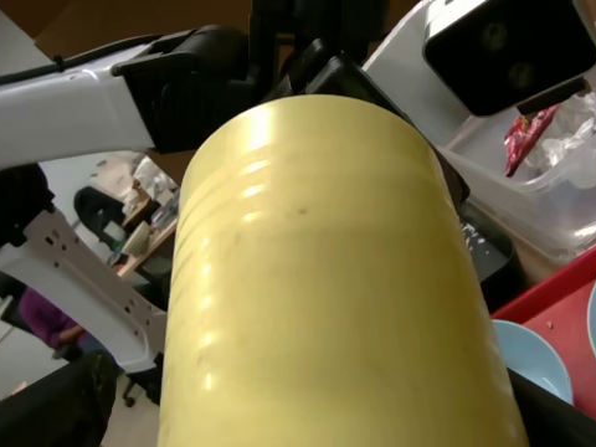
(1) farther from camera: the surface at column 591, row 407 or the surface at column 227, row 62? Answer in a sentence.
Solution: Between the surface at column 591, row 407 and the surface at column 227, row 62, the one lying at greater depth is the surface at column 591, row 407.
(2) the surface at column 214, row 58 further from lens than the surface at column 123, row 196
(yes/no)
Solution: No
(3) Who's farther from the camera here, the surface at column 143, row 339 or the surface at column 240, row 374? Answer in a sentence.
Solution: Of the surface at column 143, row 339 and the surface at column 240, row 374, the one sitting further away is the surface at column 143, row 339.
